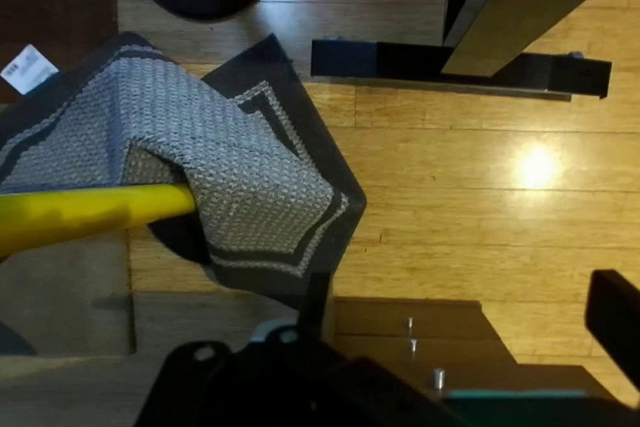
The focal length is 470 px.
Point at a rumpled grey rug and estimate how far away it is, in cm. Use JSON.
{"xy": [226, 142], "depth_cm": 98.4}
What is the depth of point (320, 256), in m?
1.180
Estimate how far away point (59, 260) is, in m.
1.208
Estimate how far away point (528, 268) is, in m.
1.164
